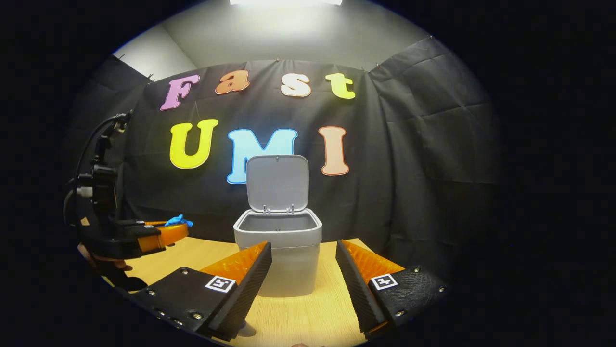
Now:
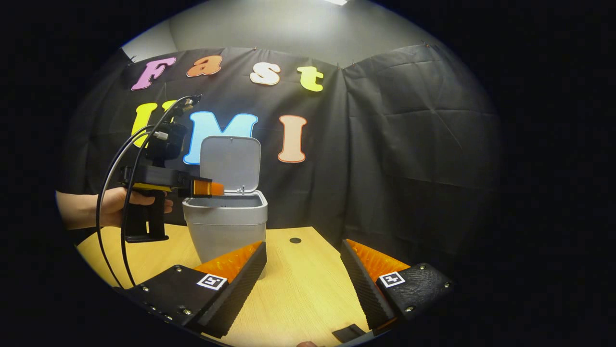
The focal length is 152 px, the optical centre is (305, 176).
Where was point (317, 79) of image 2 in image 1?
[348, 85]
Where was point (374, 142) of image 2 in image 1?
[415, 147]
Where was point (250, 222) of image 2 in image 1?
[305, 243]
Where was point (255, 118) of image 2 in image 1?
[294, 133]
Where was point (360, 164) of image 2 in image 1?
[404, 171]
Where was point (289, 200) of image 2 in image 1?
[336, 212]
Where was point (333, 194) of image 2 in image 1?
[379, 204]
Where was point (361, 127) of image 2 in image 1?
[400, 132]
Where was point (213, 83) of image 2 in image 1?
[245, 99]
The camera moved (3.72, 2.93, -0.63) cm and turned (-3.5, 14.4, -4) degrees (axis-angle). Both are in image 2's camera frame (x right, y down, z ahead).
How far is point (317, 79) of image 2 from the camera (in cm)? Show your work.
Match in image 1: (348, 85)
Lens distortion: too large to triangulate
Depth ~ 83.0 cm
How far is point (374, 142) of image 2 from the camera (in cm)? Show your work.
Match in image 1: (415, 147)
Lens distortion: too large to triangulate
Depth ~ 78.5 cm
